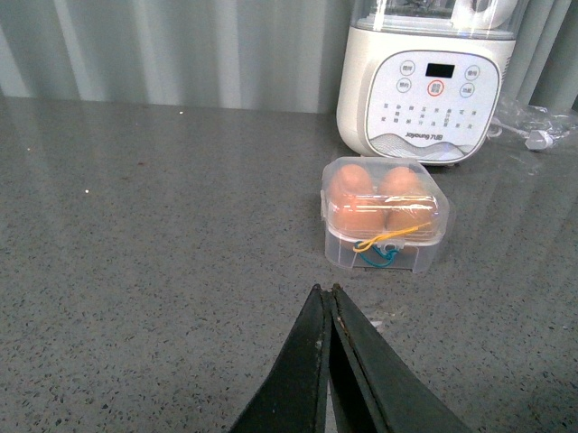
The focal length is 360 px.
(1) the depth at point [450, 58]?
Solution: About 41.3 cm.
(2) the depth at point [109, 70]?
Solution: About 71.9 cm.
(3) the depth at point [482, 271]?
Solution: About 32.3 cm.
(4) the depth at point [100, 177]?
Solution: About 44.8 cm.
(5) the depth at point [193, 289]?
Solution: About 28.5 cm.
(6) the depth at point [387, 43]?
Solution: About 42.6 cm.
